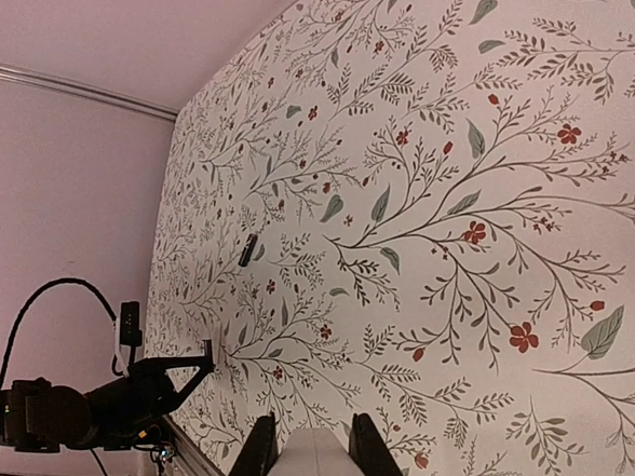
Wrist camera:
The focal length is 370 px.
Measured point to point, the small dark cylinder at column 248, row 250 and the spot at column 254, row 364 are 138 mm apart.
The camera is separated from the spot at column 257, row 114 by 509 mm.
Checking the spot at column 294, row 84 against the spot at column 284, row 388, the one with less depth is the spot at column 284, row 388.
